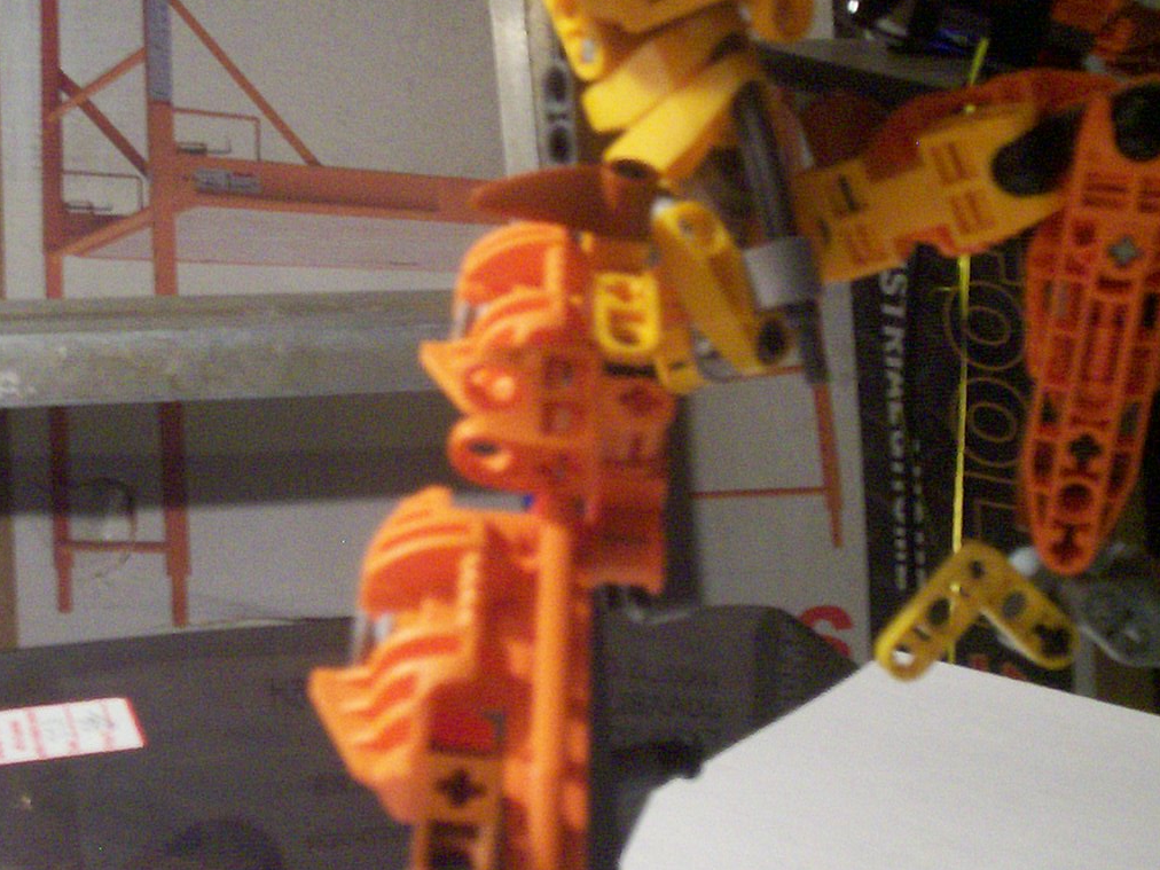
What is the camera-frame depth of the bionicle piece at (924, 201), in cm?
35.6
